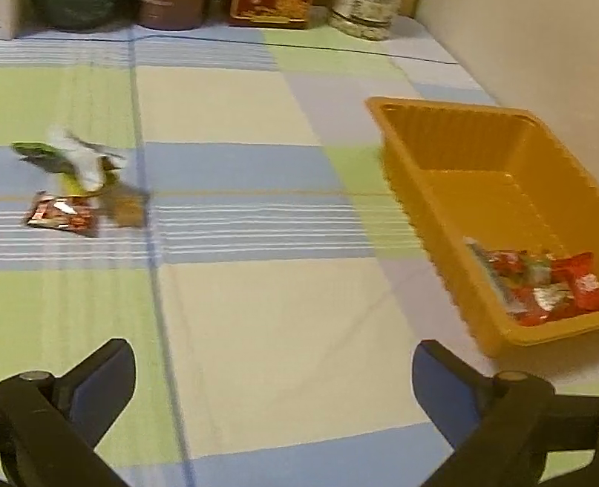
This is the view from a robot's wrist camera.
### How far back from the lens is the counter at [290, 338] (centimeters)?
Close to 36.6 centimeters.

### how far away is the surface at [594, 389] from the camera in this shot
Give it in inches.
Close to 15.1 inches.

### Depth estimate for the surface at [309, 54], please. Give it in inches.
Close to 26.6 inches.

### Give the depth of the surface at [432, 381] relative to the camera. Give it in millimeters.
131 millimeters from the camera.

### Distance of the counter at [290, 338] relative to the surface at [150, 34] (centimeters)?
Best guess: 45.0 centimeters.

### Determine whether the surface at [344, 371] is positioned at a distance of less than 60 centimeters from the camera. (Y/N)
Y.

